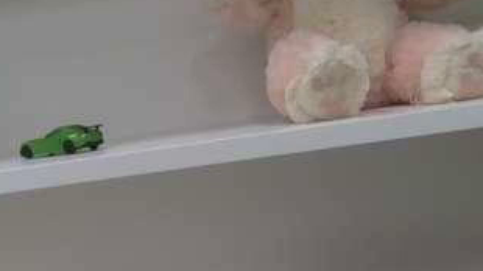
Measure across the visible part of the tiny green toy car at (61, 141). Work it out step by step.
True size ≈ 7.7 cm
Edge pixels: (21, 149), (102, 134)
Apparent size = sqrt((102 - 21)^2 + (149 - 134)^2) = 82 px
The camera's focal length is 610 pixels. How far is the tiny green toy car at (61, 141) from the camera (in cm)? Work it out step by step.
Distance from the camera = focal length * true size / apparent size = 610 * 7.7 / 82 = 57.3 cm
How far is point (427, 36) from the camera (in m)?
0.508
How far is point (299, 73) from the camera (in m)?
0.481
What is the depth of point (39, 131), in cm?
70.3
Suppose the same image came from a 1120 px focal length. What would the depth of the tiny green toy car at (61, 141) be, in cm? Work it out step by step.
Distance from the camera = focal length * true size / apparent size = 1120 * 7.7 / 82 = 105.2 cm
